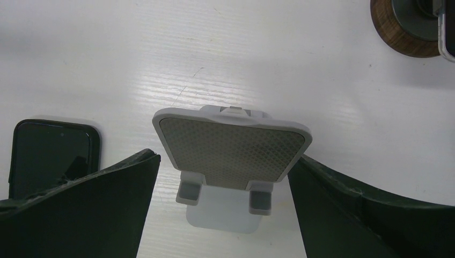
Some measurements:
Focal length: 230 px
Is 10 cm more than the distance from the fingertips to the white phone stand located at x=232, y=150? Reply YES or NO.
YES.
